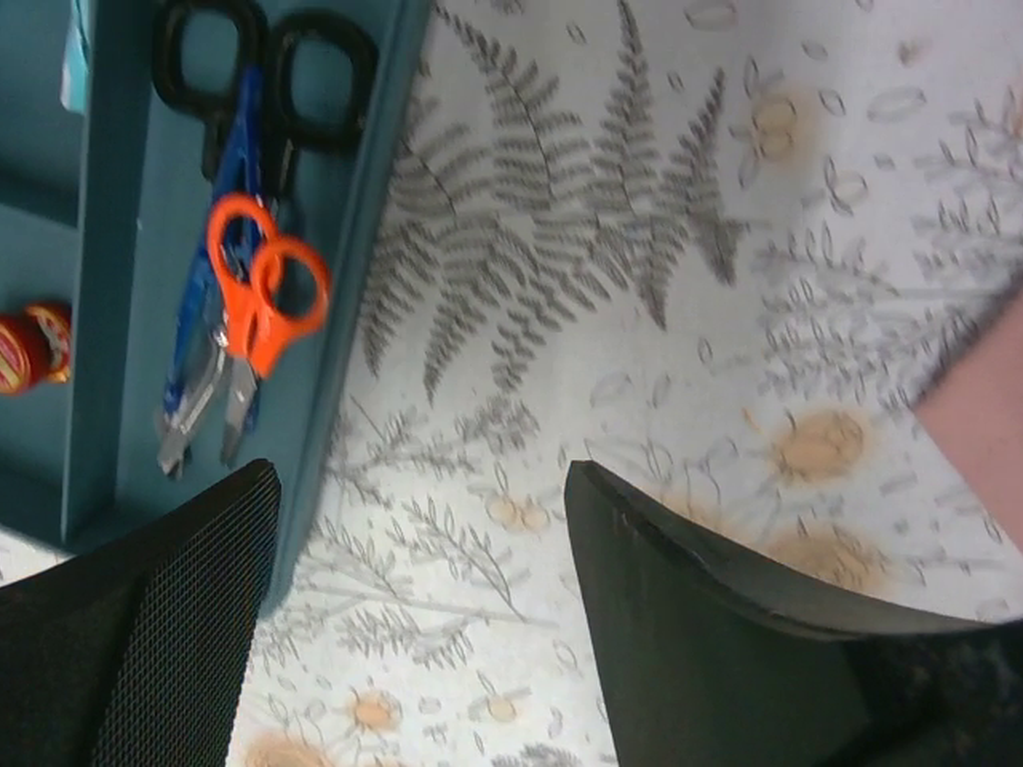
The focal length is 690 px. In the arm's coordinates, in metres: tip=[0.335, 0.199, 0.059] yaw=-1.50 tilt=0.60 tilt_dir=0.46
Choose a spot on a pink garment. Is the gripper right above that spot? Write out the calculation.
Pink garment: at (1009, 411)
Where the gripper would land: (471, 396)
Offset right in the image ≈ 0.129 m
Offset up in the image ≈ 0.009 m, ignoring height (the point only appears below the landing spot because of the viewpoint)
Image right, in the arm's axes = (cos(yaw), sin(yaw)) = (cos(-1.50), sin(-1.50)) = (0.071, -0.997)
Image up, in the arm's axes = (-sin(yaw), cos(yaw)) = (0.997, 0.071)
Move = offset right × image right + offset up × image up = 0.129 × (0.071, -0.997) + 0.009 × (0.997, 0.071) = (0.018, -0.128) m
New position = tip + move = (0.335, 0.199) + (0.018, -0.128) = (0.353, 0.071) m
Length of the move = √(0.018² + (-0.128)²) = 0.129 m
Lined up (within 0.02 m)? 0.129 ≥ 0.02, so no
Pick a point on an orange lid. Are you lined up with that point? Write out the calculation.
Orange lid: at (7, 342)
Where the gripper would land: (471, 396)
Offset right in the image ≈ -0.141 m
Offset up in the image ≈ 0.014 m
Image right, in the arm's axes = (cos(yaw), sin(yaw)) = (cos(-1.50), sin(-1.50)) = (0.071, -0.997)
Image up, in the arm's axes = (-sin(yaw), cos(yaw)) = (0.997, 0.071)
Move = offset right × image right + offset up × image up = -0.141 × (0.071, -0.997) + 0.014 × (0.997, 0.071) = (0.004, 0.142) m
New position = tip + move = (0.335, 0.199) + (0.004, 0.142) = (0.339, 0.341) m
Length of the move = √(0.004² + 0.142²) = 0.142 m
Lined up (within 0.02 m)? 0.142 ≥ 0.02, so no
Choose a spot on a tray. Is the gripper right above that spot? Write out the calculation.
Tray: at (35, 208)
Where the gripper would land: (471, 396)
Offset right in the image ≈ -0.120 m
Offset up in the image ≈ 0.054 m
Image right, in the arm's axes = (cos(yaw), sin(yaw)) = (cos(-1.50), sin(-1.50)) = (0.071, -0.997)
Image up, in the arm's axes = (-sin(yaw), cos(yaw)) = (0.997, 0.071)
Move = offset right × image right + offset up × image up = -0.120 × (0.071, -0.997) + 0.054 × (0.997, 0.071) = (0.045, 0.123) m
New position = tip + move = (0.335, 0.199) + (0.045, 0.123) = (0.380, 0.322) m
Length of the move = √(0.045² + 0.123²) = 0.131 m
Lined up (within 0.02 m)? 0.131 ≥ 0.02, so no
